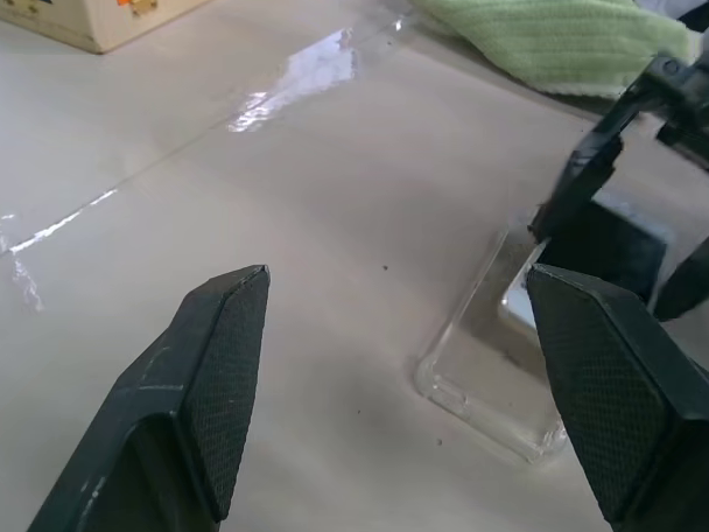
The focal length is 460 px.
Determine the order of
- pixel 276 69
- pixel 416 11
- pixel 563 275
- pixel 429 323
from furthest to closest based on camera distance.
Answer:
pixel 416 11 → pixel 276 69 → pixel 429 323 → pixel 563 275

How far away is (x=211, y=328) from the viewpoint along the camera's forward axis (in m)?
0.07

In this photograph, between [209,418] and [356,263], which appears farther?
[356,263]

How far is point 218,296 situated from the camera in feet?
0.26

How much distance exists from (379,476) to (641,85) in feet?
0.67

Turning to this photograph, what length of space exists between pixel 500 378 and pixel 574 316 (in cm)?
11.6

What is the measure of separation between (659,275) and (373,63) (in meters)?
0.25

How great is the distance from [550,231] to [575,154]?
3.8cm

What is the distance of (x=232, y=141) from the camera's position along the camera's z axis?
0.27 m

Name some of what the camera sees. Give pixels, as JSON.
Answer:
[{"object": "pale grey bench", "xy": [219, 216]}]

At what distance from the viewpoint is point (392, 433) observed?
0.17 metres

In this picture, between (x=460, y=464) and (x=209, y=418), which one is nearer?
(x=209, y=418)

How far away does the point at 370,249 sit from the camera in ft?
0.74

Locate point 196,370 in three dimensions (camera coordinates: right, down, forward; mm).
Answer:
(-22, 14, 63)

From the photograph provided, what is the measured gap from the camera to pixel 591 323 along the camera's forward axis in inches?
2.92

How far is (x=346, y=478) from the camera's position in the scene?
0.497 feet

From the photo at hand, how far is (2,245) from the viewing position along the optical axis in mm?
201

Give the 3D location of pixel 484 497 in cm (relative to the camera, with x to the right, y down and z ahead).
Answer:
(4.4, 7.9, 15.4)
